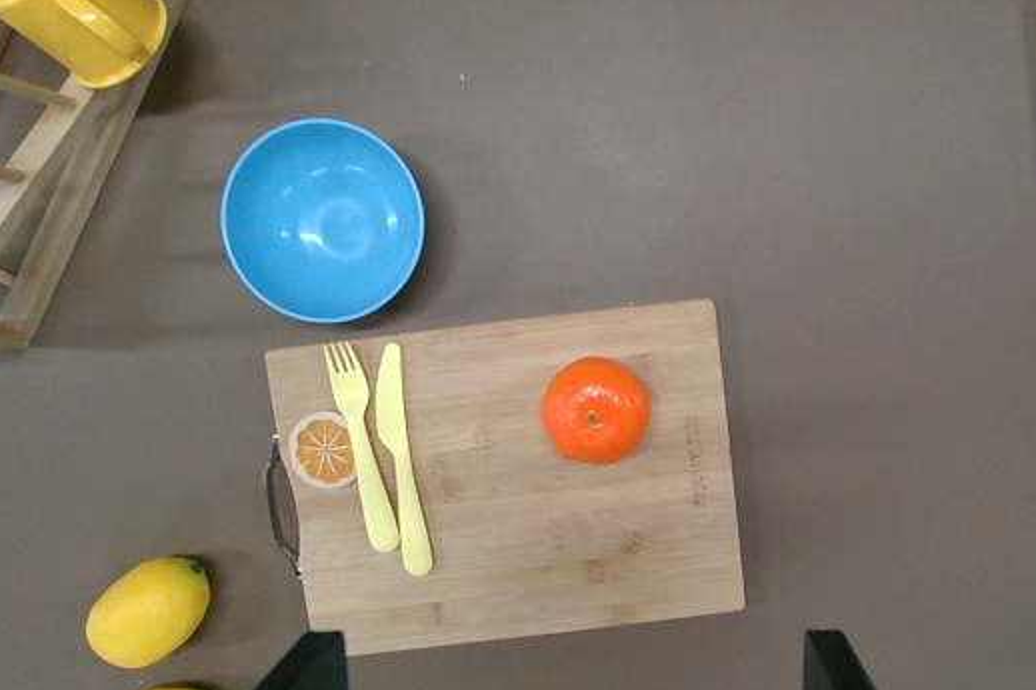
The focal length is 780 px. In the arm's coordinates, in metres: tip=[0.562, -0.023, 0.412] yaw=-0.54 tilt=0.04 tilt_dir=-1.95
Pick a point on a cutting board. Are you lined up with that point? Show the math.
Cutting board: pixel (551, 545)
Spot straight below the gripper: (607, 379)
Error right in the image ≈ -0.046 m
Error up in the image ≈ -0.133 m
Image right, in the arm's axes = (cos(yaw), sin(yaw)) = (cos(-0.54), sin(-0.54)) = (0.858, -0.514)
Image up, in the arm's axes = (-sin(yaw), cos(yaw)) = (0.514, 0.858)
Move = error right × image right + error up × image up = -0.046 × (0.858, -0.514) + (-0.133) × (0.514, 0.858) = (-0.108, -0.090) m
New position = tip + move = (0.562, -0.023) + (-0.108, -0.090) = (0.454, -0.113) m
Length of the move = √((-0.108)² + (-0.090)²) = 0.141 m
Lined up (within 0.02 m)? 0.141 ≥ 0.02, so no
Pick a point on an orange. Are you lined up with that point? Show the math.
Orange: pixel (595, 407)
Spot straight below the gripper: (607, 379)
Error right in the image ≈ -0.009 m
Error up in the image ≈ -0.018 m
Image right, in the arm's axes = (cos(yaw), sin(yaw)) = (cos(-0.54), sin(-0.54)) = (0.858, -0.514)
Image up, in the arm's axes = (-sin(yaw), cos(yaw)) = (0.514, 0.858)
Move = error right × image right + error up × image up = -0.009 × (0.858, -0.514) + (-0.018) × (0.514, 0.858) = (-0.017, -0.011) m
New position = tip + move = (0.562, -0.023) + (-0.017, -0.011) = (0.545, -0.034) m
Length of the move = √((-0.017)² + (-0.011)²) = 0.02025 m
Lined up (within 0.02 m)? 0.02025 ≥ 0.02, so no
